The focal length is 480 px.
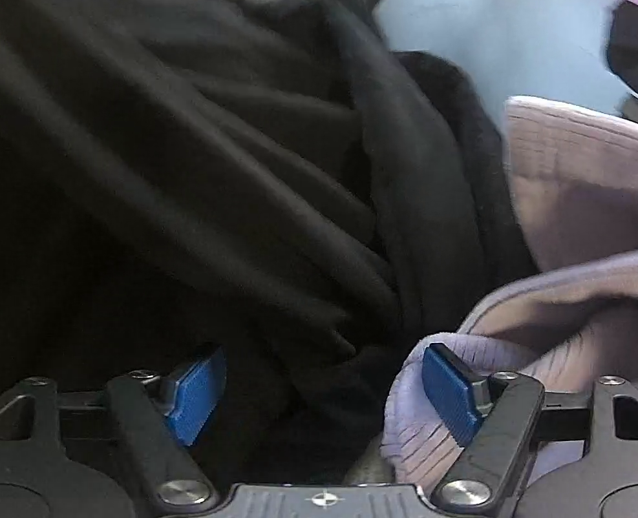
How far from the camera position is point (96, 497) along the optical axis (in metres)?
0.05

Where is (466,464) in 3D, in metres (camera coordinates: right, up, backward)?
(0.021, -0.030, -0.063)

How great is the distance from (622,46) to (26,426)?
0.72 m

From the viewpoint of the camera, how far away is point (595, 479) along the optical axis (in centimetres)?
5.5

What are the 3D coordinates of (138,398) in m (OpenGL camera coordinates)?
(-0.033, -0.026, -0.082)

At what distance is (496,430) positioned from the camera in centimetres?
7.2

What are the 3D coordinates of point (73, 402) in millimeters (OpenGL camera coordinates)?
(-48, -28, -82)

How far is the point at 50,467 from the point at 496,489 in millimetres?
63

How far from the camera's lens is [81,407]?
8.1 centimetres

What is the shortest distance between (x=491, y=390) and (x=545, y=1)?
93.6 cm

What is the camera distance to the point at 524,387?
0.09 meters

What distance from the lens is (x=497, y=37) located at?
2.933ft

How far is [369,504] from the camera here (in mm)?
56

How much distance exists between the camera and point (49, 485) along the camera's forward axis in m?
0.05

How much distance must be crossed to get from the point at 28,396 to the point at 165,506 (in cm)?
4.3

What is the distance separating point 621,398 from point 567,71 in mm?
900

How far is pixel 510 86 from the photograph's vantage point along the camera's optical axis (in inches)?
35.94
